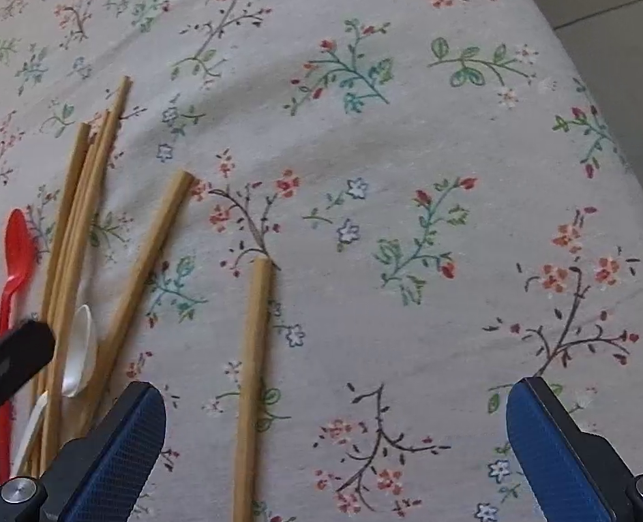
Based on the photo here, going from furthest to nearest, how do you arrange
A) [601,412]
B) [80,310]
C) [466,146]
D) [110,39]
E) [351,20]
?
[110,39]
[80,310]
[351,20]
[466,146]
[601,412]

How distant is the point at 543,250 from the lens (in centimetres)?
16.9

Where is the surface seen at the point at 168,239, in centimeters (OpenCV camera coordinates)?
(-7.0, -1.0, 22.7)

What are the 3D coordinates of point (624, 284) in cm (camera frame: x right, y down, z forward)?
(10.5, 0.9, 15.5)

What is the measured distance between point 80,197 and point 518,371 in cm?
22.4

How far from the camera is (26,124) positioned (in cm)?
28.6

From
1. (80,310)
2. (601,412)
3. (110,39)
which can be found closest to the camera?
(601,412)

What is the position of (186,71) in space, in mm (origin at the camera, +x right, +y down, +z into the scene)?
(-68, -93, 234)

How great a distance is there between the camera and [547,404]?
8.0 cm

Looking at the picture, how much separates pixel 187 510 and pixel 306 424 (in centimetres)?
7.8

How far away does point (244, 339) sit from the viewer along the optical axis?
8.20 inches

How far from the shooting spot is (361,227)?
7.69 inches

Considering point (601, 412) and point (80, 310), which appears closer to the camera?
point (601, 412)

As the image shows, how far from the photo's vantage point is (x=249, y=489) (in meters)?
0.198

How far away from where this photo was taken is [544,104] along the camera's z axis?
0.171 m

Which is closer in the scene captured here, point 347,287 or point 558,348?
point 558,348

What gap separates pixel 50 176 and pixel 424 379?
0.756ft

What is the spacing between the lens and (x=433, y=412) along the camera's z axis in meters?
0.178

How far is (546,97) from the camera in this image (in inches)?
6.73

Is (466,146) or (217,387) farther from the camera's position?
(217,387)

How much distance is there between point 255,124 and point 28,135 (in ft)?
0.576

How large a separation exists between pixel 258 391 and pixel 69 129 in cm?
19.0

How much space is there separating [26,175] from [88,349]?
0.125 m
